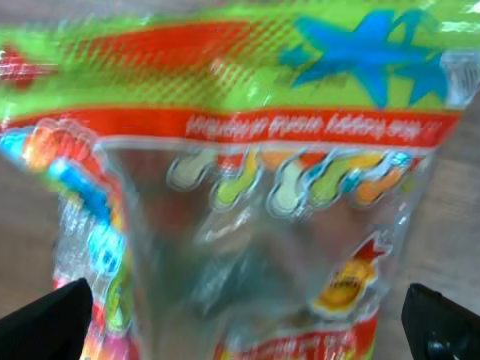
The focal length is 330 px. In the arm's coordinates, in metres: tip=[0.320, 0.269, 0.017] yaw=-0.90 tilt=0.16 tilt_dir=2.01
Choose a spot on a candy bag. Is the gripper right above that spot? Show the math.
Candy bag: at (260, 190)
Spot straight below the gripper: (254, 263)
Offset right in the image ≈ 0.001 m
Offset up in the image ≈ 0.025 m
Image right, in the arm's axes = (cos(yaw), sin(yaw)) = (cos(-0.90), sin(-0.90)) = (0.622, -0.783)
Image up, in the arm's axes = (-sin(yaw), cos(yaw)) = (0.783, 0.622)
Move = offset right * image right + offset up * image up = 0.001 * (0.622, -0.783) + 0.025 * (0.783, 0.622) = (0.020, 0.015) m
Goal = tip + move = (0.320, 0.269) + (0.020, 0.015) = (0.340, 0.284) m
Distance to move = sqrt(0.020^2 + 0.015^2) = 0.025 m
Lined up (within 0.02 m)? 0.025 >= 0.02, so no
